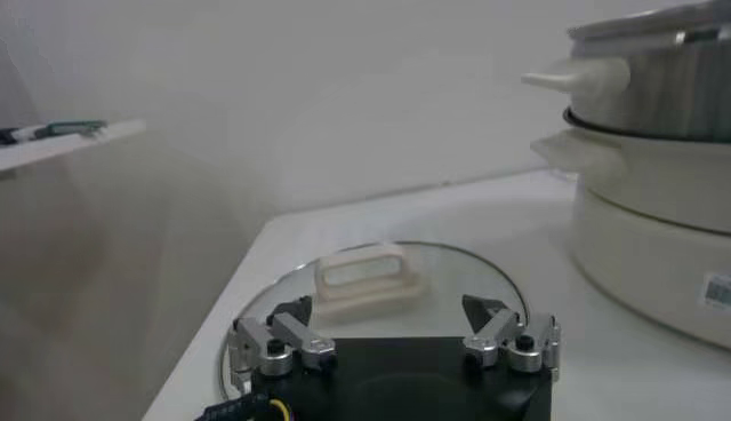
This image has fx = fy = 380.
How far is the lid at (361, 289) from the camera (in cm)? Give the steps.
Real size ≈ 27.3 cm
Opposite edges: (262, 291), (516, 287)
Size in the image = √((516 - 262)² + (291 - 287)²) = 254 px
Depth = focal length · real size / size in the image = 380 · 27.3 / 254 = 40.8 cm
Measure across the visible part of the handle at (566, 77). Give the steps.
Real size ≈ 8.3 cm
Opposite edges: (521, 77), (629, 77)
Size in the image = 629 - 521 = 108 px
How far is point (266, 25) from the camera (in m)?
0.565
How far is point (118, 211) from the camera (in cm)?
66.5
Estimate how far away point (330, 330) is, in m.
0.343
